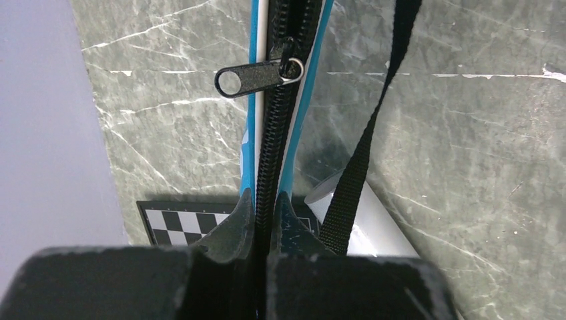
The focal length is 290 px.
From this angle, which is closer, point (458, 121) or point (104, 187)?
point (458, 121)

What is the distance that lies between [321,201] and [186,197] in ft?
0.836

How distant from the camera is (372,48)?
280 mm

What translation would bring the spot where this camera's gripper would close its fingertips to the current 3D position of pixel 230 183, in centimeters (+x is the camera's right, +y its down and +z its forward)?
(-6.7, 1.4, 25.9)

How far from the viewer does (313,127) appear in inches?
13.03

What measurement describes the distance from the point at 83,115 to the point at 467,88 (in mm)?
526

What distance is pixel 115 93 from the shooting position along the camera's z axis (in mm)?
439

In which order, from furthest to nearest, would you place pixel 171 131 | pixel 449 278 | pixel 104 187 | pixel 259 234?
pixel 104 187, pixel 171 131, pixel 449 278, pixel 259 234

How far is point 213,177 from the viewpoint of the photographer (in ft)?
1.369

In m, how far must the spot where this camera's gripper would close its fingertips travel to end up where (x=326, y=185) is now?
0.177

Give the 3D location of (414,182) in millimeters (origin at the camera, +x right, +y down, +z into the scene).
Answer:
(141, 22, 307)

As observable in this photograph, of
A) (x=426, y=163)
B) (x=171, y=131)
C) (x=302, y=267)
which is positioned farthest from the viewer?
(x=171, y=131)

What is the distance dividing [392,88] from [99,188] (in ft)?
1.623

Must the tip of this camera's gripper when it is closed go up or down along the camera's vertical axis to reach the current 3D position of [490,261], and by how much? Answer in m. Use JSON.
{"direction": "down", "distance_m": 0.088}

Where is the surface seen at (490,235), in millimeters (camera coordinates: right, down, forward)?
(215, 76, 294)

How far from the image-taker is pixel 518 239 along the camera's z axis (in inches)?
11.21

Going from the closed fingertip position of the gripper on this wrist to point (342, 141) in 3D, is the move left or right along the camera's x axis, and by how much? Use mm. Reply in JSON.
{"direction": "right", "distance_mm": 73}

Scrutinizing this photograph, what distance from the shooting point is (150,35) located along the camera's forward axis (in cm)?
37.8

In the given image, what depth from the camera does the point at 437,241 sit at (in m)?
0.318

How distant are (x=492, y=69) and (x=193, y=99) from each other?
332 mm

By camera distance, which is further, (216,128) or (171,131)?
(171,131)

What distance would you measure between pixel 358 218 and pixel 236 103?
0.201 m

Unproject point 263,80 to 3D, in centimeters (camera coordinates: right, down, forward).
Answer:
(-0.5, -2.3, 8.3)

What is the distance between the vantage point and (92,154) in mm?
479

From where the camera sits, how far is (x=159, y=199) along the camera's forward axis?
482mm

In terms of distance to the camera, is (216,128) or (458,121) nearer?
(458,121)

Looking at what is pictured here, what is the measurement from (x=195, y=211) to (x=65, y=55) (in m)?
0.303
